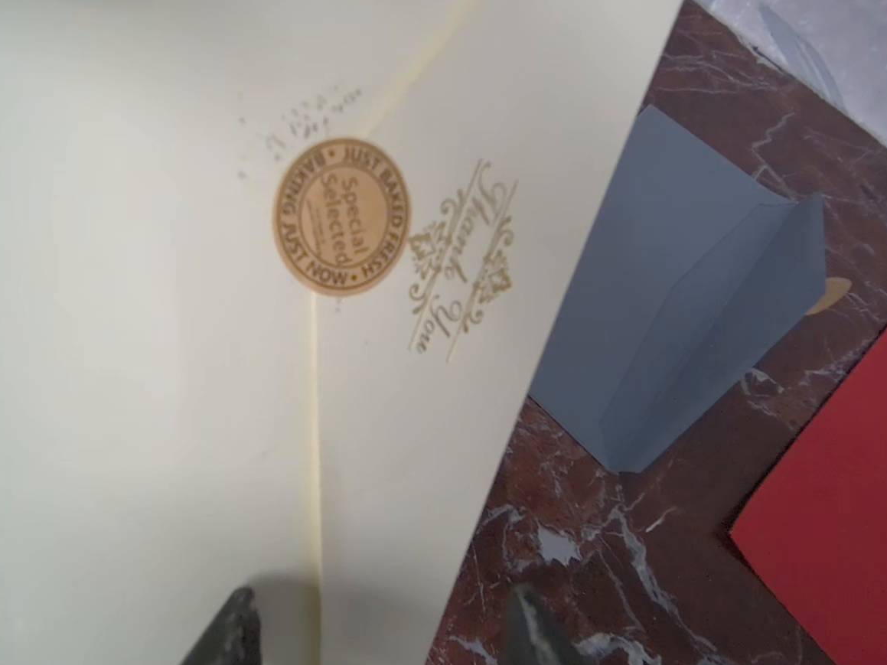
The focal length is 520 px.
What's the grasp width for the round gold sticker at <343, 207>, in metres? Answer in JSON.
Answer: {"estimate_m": 0.023}
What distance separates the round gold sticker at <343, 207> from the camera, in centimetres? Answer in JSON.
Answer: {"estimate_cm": 8.7}
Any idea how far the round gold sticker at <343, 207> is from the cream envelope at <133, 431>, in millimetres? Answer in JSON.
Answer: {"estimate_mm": 48}
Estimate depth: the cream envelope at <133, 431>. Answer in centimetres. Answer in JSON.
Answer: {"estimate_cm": 8.3}
